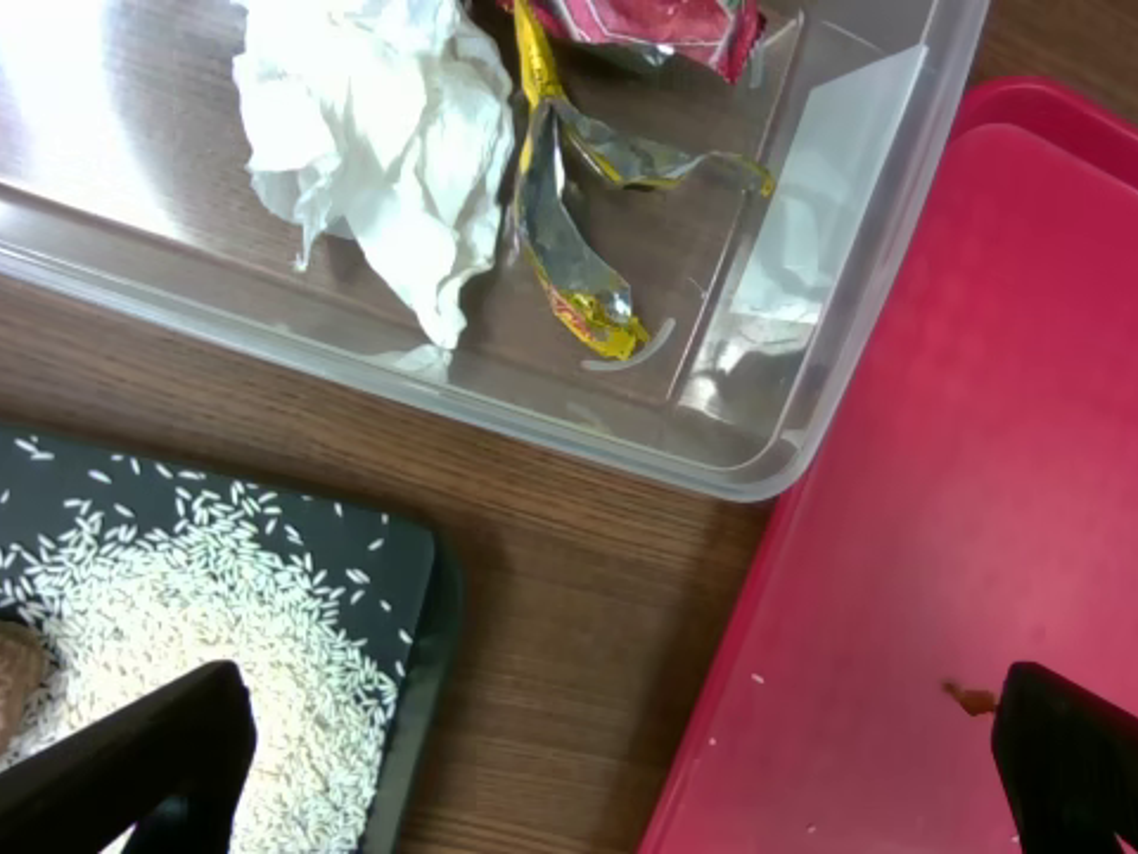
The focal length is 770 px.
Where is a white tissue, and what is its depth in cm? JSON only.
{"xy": [373, 81], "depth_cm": 22.5}
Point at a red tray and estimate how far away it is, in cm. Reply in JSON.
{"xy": [1089, 499], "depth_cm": 33.8}
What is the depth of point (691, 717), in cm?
31.5
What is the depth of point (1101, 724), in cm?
7.5
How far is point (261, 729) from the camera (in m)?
0.27
